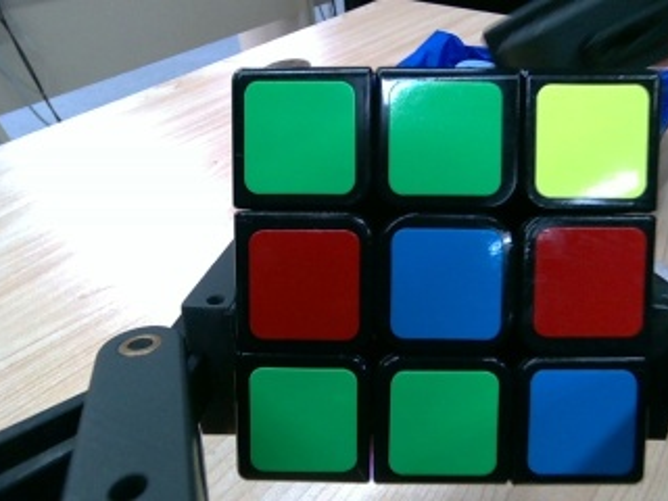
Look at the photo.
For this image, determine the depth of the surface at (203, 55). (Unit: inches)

65.1in

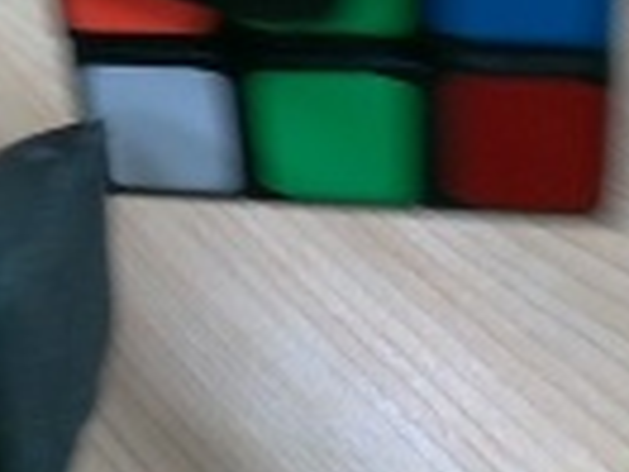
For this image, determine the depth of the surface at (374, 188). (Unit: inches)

4.2in

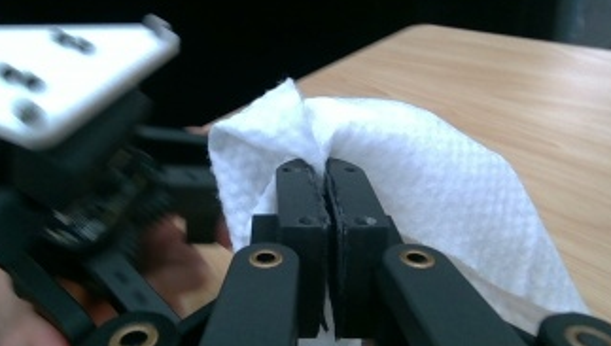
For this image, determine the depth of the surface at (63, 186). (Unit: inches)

4.3in

